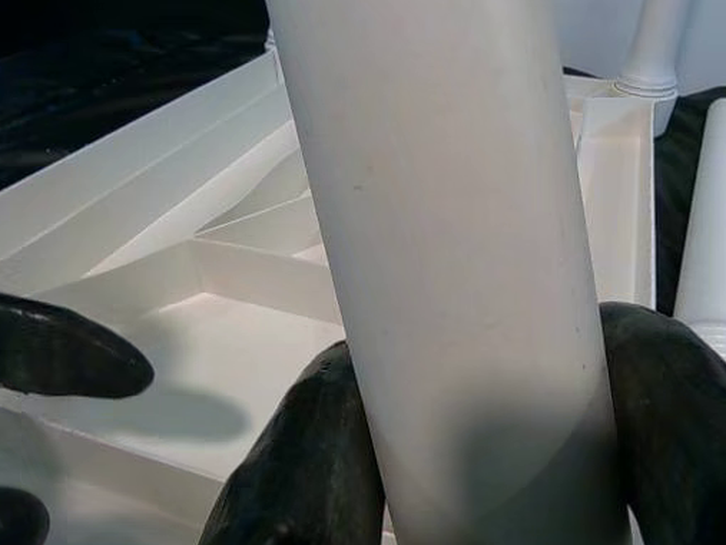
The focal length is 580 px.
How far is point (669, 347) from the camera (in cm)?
7.1
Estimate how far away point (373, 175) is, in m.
0.067
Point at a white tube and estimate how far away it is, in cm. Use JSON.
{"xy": [423, 65], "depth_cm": 6.4}
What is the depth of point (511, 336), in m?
0.068
